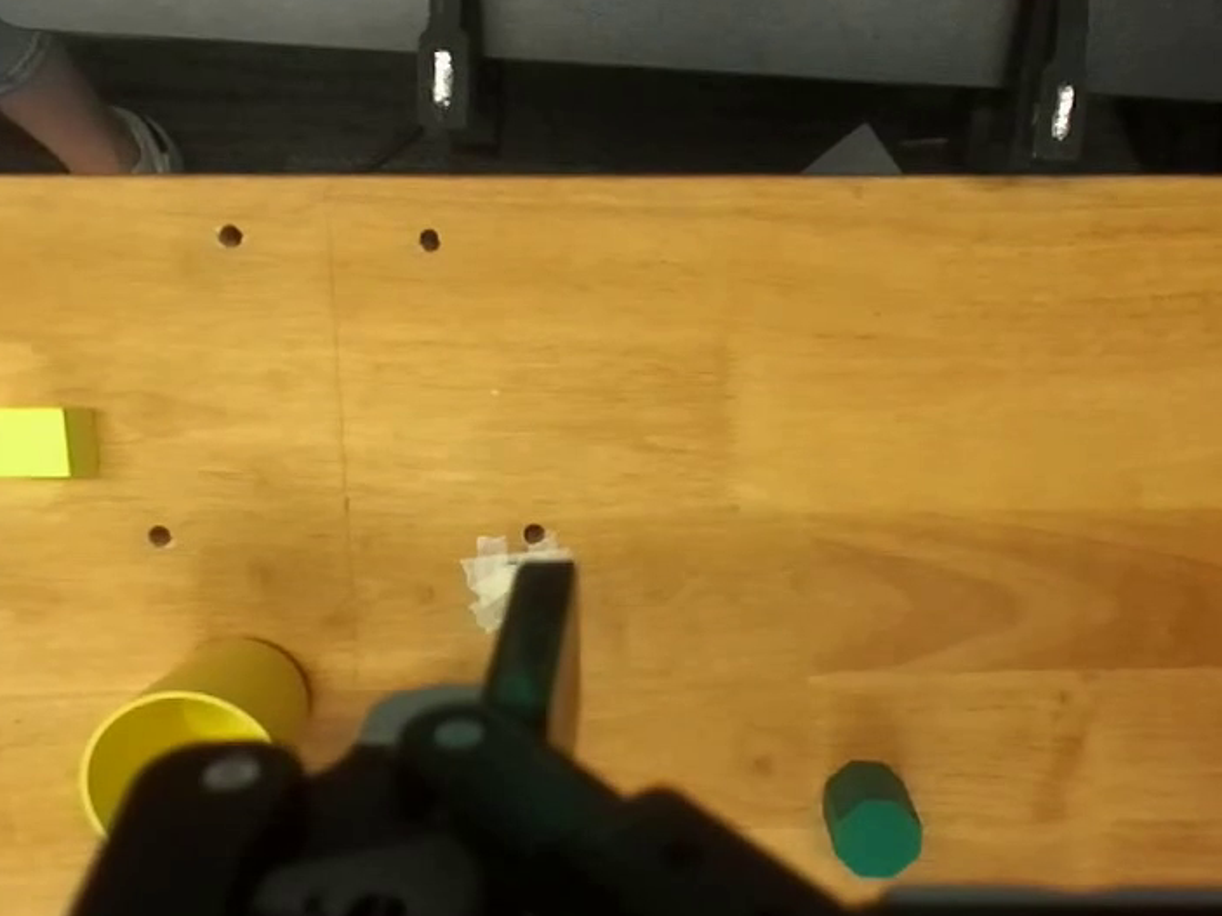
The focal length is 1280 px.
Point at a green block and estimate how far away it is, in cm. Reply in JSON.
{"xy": [873, 819], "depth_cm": 55.0}
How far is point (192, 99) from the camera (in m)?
1.186
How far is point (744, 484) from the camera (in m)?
0.551
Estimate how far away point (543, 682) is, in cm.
12.7
